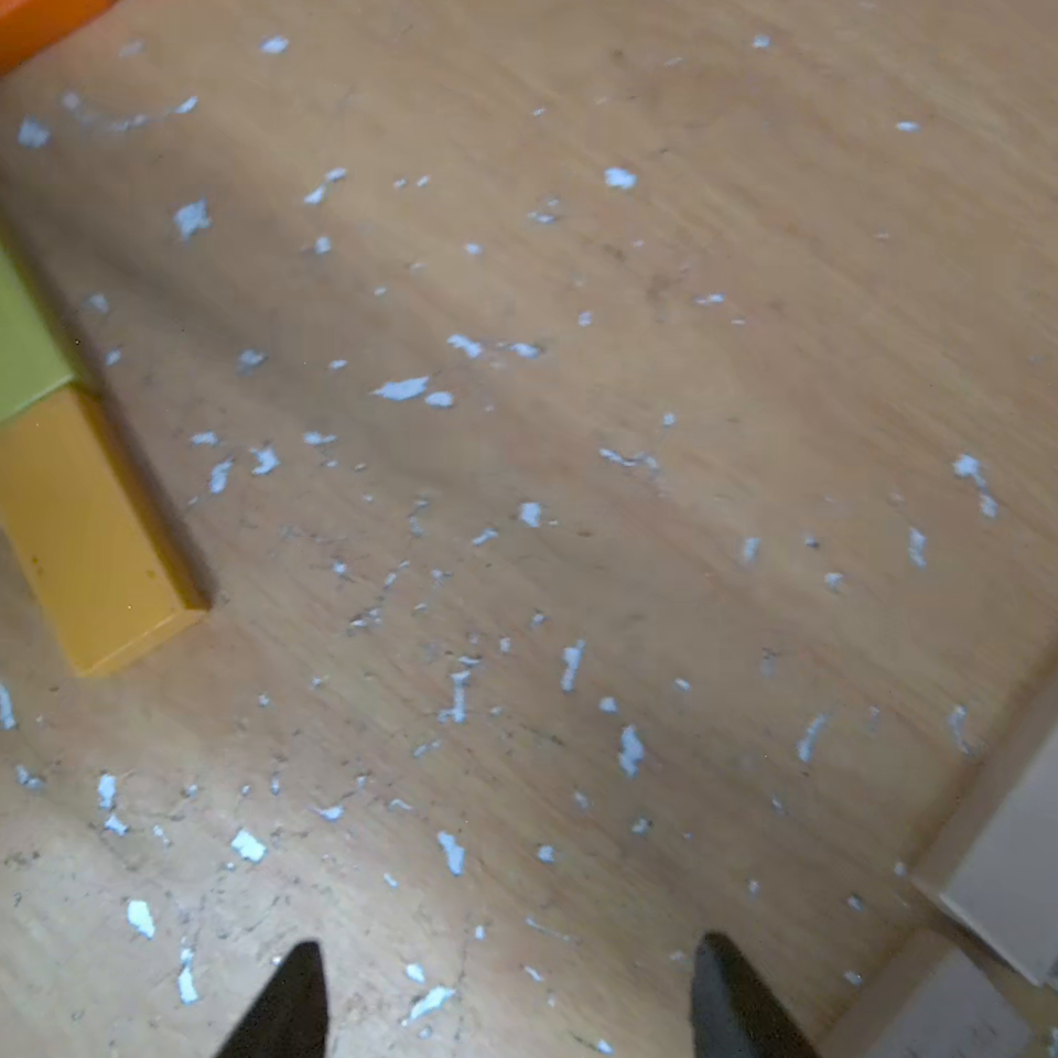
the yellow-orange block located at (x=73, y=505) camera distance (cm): 17.5
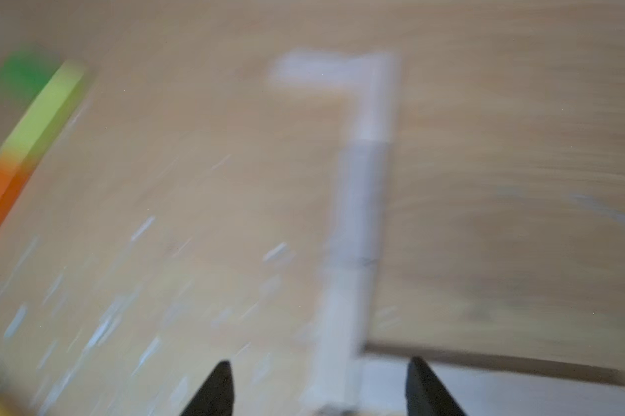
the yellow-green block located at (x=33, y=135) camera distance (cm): 32.1
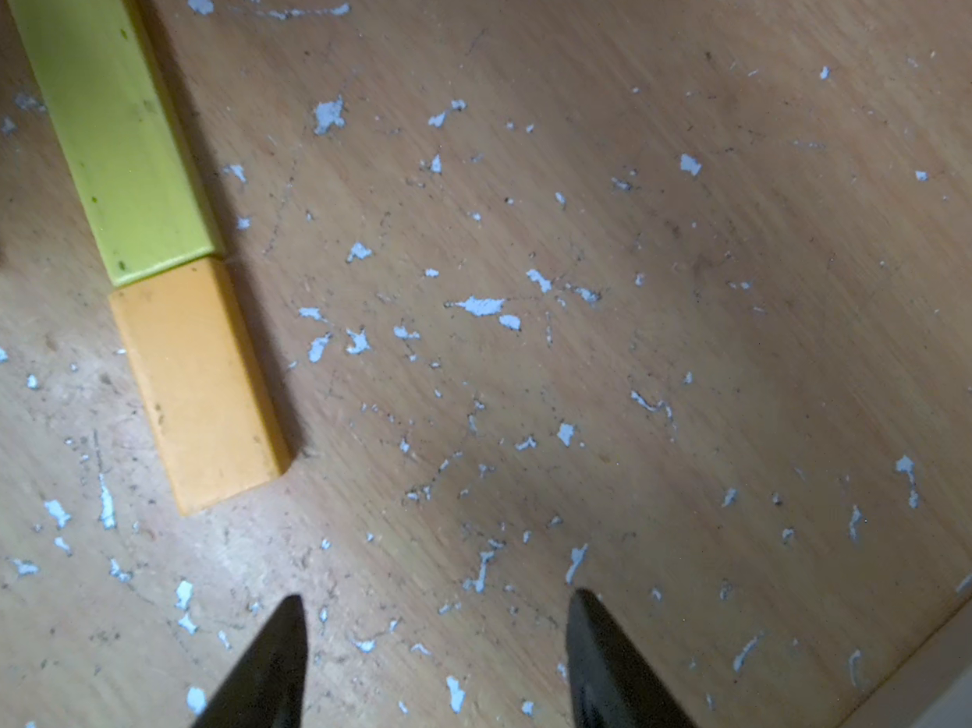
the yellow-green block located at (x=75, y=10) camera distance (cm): 14.4
